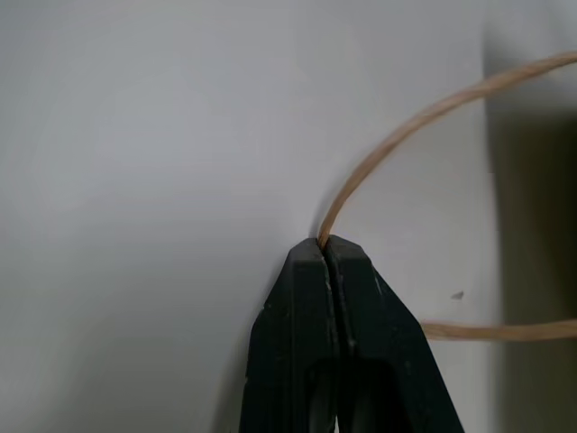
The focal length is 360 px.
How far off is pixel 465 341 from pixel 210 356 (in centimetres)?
7.5

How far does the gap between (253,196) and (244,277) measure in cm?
2.2

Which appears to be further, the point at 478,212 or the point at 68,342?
the point at 478,212

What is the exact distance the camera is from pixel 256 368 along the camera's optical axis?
0.195 ft

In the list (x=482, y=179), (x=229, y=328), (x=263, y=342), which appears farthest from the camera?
(x=482, y=179)

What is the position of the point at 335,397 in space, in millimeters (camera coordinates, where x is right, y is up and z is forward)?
(10, -34, 66)

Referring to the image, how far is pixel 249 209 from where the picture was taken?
0.311 ft

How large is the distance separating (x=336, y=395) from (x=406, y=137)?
78 millimetres

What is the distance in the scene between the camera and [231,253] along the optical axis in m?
0.092

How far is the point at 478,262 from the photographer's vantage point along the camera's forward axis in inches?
4.55

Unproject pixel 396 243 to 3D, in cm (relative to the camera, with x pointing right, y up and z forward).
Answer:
(3.3, -0.8, 10.4)

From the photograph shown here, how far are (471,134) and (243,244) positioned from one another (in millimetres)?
91

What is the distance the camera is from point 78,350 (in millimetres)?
78

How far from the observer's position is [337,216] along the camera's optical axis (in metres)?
0.100

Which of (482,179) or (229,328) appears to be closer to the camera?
(229,328)

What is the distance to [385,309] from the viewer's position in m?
0.067

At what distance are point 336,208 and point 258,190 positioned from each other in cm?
2.3

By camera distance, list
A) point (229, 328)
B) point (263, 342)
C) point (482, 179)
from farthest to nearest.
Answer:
point (482, 179) > point (229, 328) > point (263, 342)

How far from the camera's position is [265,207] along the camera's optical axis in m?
0.096

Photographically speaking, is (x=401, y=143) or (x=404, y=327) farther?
(x=401, y=143)

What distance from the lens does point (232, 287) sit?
0.296 ft

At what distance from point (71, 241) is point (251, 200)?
0.143 feet

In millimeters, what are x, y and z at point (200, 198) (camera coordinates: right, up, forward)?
(-21, 5, 91)
